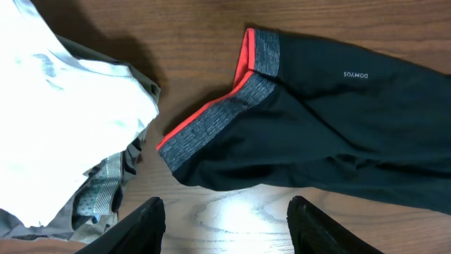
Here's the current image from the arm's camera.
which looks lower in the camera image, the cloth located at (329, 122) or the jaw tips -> The jaw tips
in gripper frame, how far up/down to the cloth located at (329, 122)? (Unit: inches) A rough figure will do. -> down 3
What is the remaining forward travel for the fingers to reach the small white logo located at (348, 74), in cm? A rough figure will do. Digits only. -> 29
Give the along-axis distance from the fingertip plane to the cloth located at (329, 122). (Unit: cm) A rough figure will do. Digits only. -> 24
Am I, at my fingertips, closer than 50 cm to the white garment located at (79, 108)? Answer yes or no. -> Yes
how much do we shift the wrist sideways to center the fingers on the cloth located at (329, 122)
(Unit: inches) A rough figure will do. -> right 6
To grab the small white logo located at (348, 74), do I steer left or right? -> right
